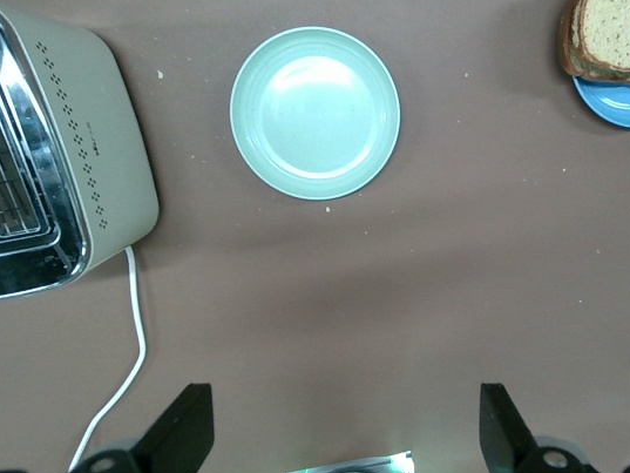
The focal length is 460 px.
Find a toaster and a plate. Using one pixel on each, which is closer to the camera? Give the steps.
Toaster: pixel (76, 195), depth ≈ 39.0 cm
Plate: pixel (315, 103), depth ≈ 54.6 cm
Compare the depths: 39.0 < 54.6
Closer: toaster
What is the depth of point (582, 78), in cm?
54.5
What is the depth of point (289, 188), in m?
0.559
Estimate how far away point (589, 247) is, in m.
0.627
